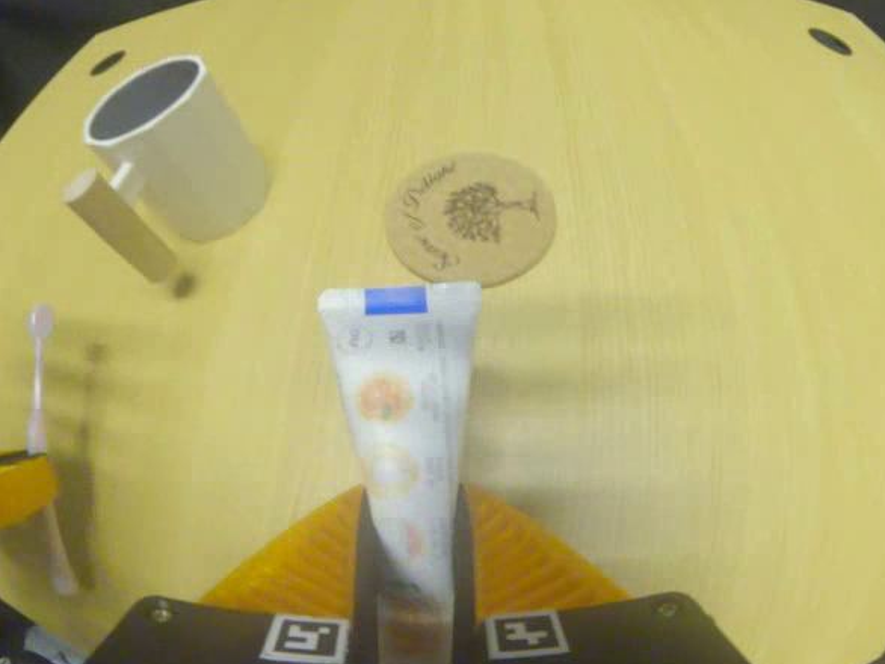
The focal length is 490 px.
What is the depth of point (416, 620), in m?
0.117
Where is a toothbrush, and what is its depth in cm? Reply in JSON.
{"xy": [64, 580], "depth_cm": 15.8}
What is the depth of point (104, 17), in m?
0.560
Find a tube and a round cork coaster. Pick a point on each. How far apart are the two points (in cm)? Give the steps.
Tube: at (399, 331), depth: about 11.4 cm
Round cork coaster: at (473, 210), depth: about 27.5 cm
Gap across the image: about 7.4 cm
Depth gap = 27.5 - 11.4 = 16.1 cm
Total distance = sqrt(gap across the image^2 + depth gap^2) = sqrt(7.4^2 + 16.1^2) = 17.7 cm
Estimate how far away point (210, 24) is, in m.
0.478
